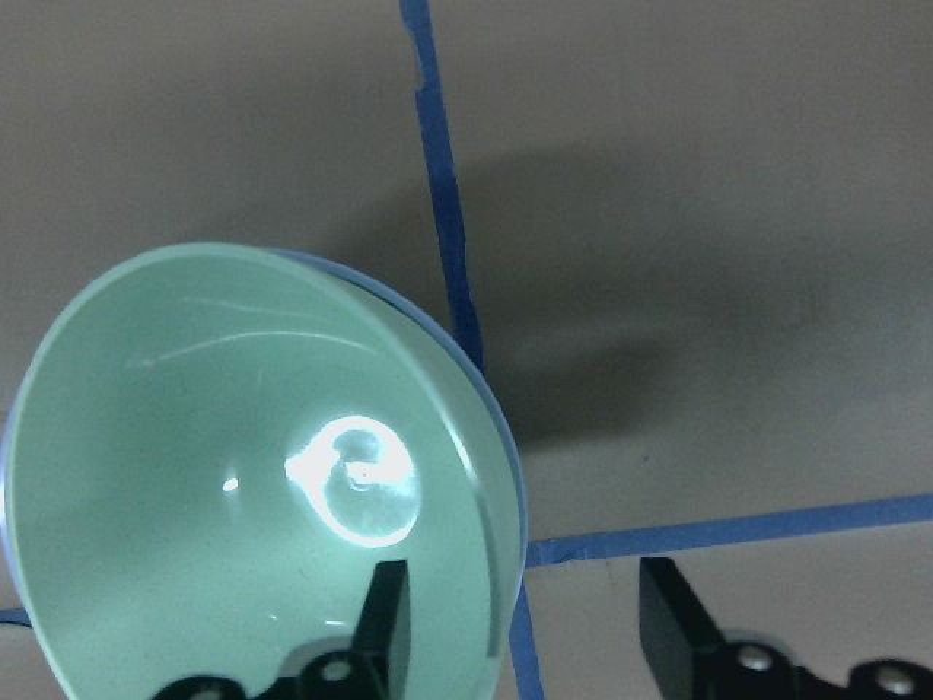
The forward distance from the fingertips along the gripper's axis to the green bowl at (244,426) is 84 millimeters.
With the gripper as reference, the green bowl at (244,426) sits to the left.
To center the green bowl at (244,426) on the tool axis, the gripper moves 94 millimeters to the left and 22 millimeters up.
